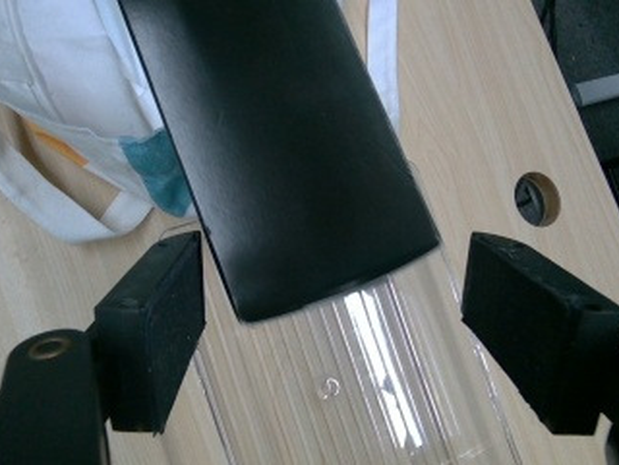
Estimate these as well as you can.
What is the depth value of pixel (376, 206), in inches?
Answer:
4 in
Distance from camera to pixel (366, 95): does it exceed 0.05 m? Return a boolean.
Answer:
true
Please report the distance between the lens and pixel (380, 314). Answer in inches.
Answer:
12 in
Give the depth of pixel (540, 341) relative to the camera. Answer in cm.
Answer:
8 cm
